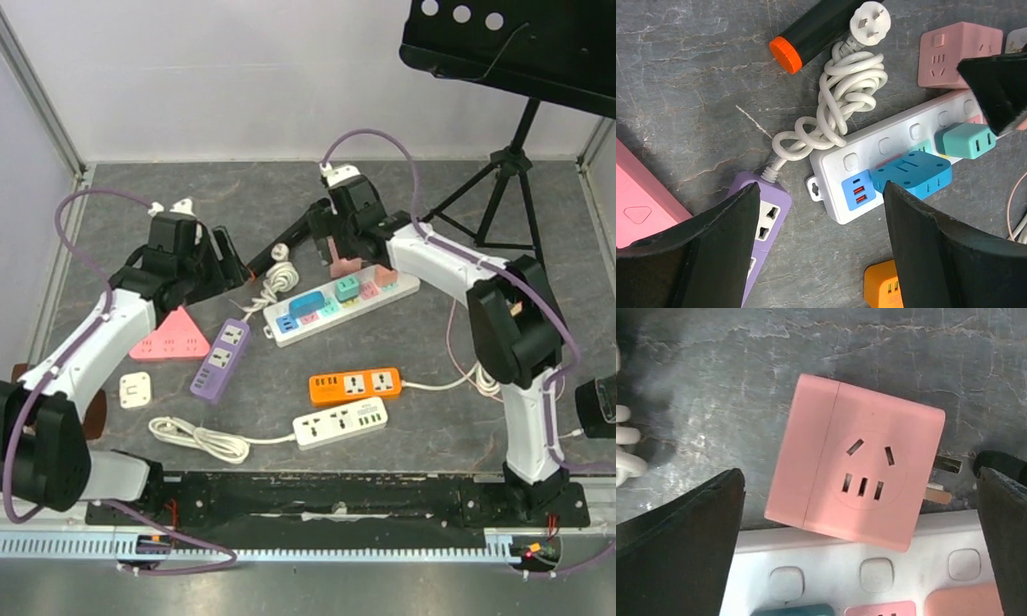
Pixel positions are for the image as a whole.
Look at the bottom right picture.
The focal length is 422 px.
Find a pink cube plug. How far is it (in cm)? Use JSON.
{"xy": [857, 463], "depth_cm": 16.1}
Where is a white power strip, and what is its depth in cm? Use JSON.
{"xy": [871, 569], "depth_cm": 19.5}
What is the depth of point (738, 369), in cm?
21.4
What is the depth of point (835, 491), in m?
0.161
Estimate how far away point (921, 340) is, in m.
0.218
